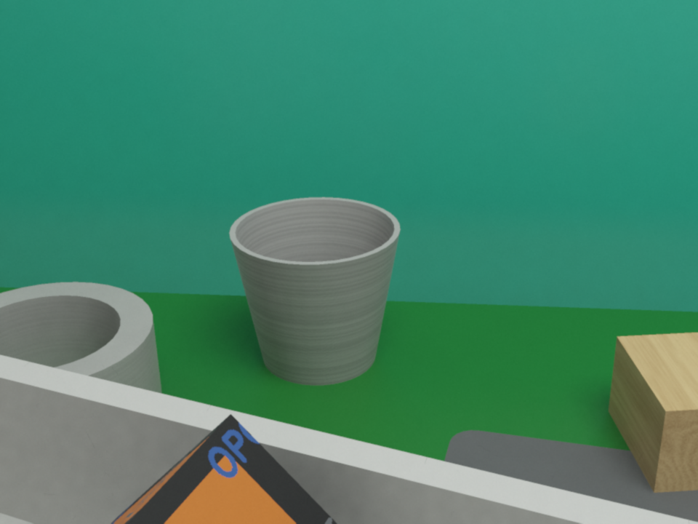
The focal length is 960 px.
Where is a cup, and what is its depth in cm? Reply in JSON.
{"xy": [316, 299], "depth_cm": 47.4}
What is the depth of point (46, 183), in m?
0.697
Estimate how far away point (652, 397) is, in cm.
41.8
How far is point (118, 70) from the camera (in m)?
0.654
